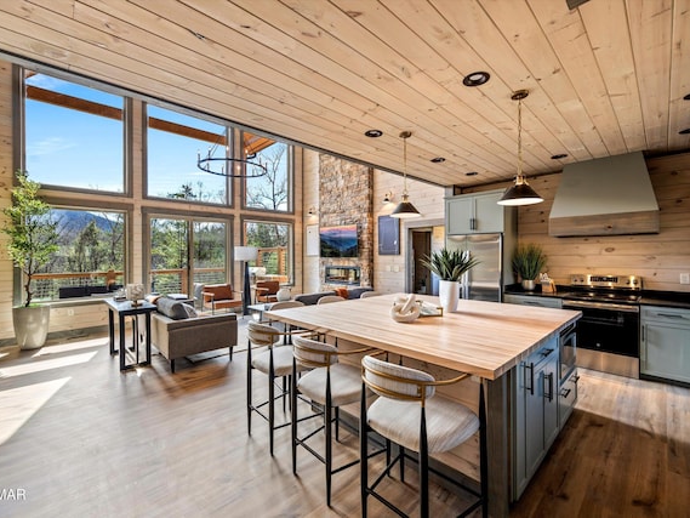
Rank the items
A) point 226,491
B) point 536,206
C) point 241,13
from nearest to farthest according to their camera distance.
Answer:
point 241,13, point 226,491, point 536,206

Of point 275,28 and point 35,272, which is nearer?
point 275,28

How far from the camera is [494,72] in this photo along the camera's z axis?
6.44 ft

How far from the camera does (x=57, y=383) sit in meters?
3.53

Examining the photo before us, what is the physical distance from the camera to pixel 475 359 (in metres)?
1.37

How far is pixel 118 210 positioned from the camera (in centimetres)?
614

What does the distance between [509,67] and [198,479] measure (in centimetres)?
315

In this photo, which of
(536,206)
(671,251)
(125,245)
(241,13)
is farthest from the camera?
(125,245)

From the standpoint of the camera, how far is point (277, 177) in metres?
8.69

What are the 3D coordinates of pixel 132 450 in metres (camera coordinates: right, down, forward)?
(-1.47, 1.33, 2.31)

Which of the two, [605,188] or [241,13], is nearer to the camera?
[241,13]

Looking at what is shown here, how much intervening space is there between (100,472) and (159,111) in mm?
6777

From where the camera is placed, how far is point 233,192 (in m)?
7.70

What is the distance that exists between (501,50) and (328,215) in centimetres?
639

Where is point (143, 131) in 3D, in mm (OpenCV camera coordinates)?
(-3893, -2477, 6454)

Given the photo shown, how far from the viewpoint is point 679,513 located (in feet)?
5.26

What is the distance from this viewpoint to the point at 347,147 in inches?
134

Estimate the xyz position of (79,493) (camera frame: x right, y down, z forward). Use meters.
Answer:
(-1.52, 1.35, 1.93)

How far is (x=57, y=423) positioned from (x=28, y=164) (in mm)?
4666

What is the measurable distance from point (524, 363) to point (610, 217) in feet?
9.63

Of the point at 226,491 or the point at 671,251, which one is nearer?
the point at 226,491

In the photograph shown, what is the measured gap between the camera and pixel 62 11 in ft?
4.96

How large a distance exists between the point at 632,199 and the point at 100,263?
8.07 meters
